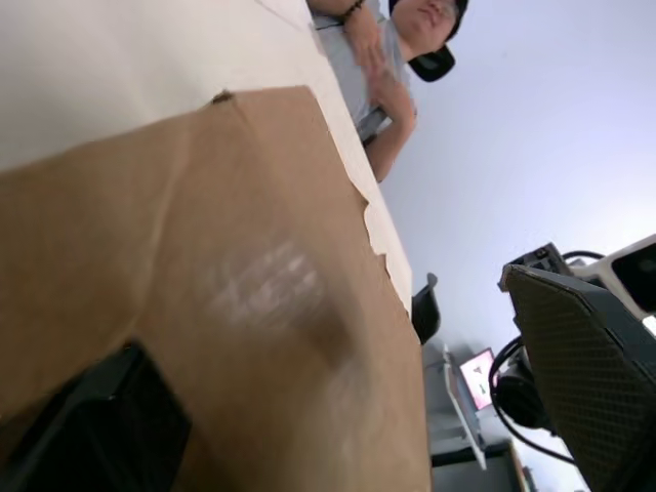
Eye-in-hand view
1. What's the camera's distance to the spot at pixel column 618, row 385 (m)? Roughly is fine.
0.06 m
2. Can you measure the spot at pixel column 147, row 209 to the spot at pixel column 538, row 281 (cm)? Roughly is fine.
8 cm
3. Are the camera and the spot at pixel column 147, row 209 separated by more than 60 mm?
Yes
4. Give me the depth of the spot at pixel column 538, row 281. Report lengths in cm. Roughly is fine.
9 cm
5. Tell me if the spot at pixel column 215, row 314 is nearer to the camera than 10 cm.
Yes
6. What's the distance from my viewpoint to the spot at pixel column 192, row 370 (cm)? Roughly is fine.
7 cm
